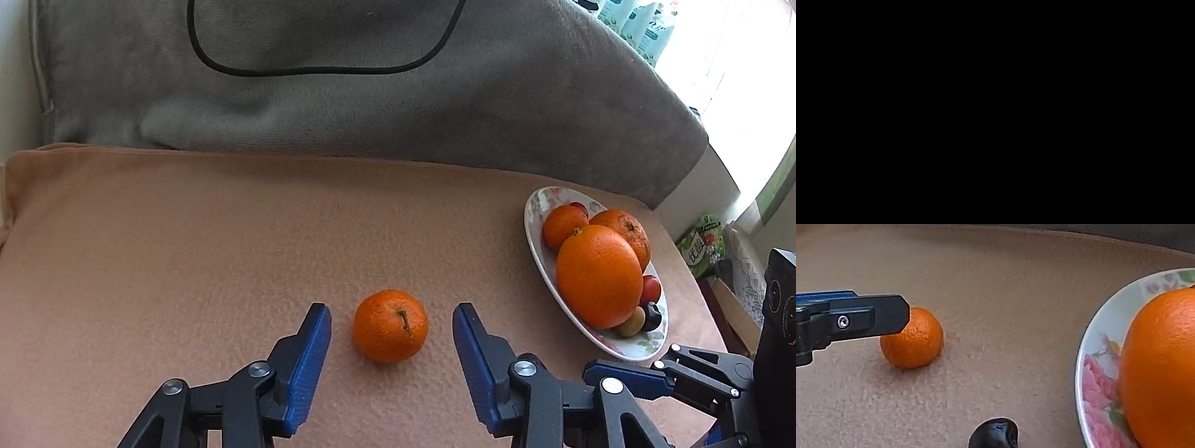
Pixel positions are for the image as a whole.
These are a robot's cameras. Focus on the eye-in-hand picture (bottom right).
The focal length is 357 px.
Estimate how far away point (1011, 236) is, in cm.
27.0
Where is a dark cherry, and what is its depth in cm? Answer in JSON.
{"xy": [993, 444], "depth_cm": 15.2}
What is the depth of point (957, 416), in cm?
18.4
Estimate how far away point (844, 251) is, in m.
0.343
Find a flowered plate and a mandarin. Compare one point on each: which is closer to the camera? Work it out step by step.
Flowered plate: at (1093, 380), depth: about 14.7 cm
Mandarin: at (914, 346), depth: about 19.8 cm
Compare the depths: 14.7 < 19.8
Closer to the camera: flowered plate
